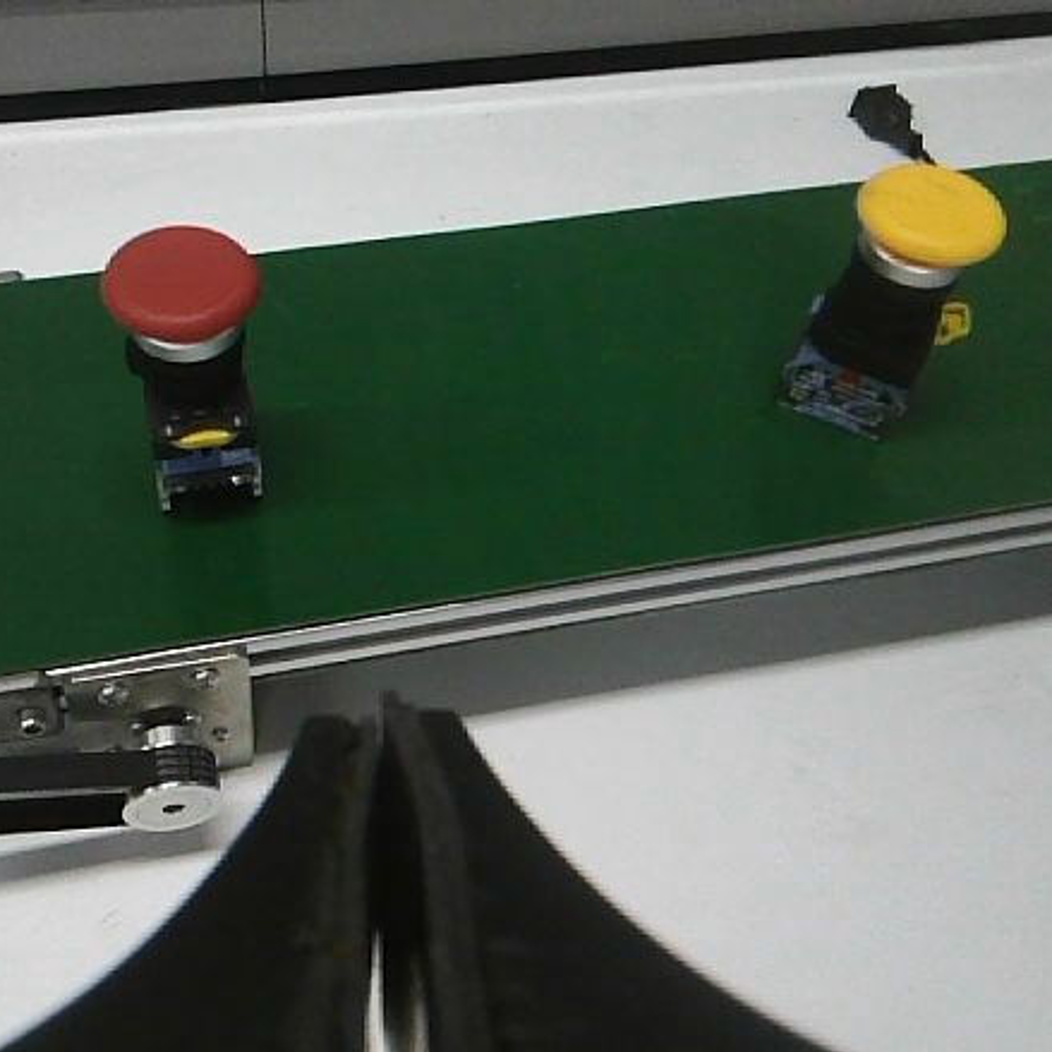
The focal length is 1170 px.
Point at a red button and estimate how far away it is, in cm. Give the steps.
Position in the image: (183, 286)
Opposite edges: (104, 283), (260, 283)
Size in pixels = 260 - 104 = 156 px
Actual size: about 3.7 cm
Depth = focal length * actual size / size in pixels = 1170 * 3.7 / 156 = 27.8 cm
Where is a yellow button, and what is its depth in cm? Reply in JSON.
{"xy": [928, 214], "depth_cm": 31.6}
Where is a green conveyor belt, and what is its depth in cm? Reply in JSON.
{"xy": [533, 406], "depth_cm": 36.5}
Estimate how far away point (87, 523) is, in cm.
33.4
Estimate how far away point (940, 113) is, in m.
0.576
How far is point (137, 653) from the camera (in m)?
0.310
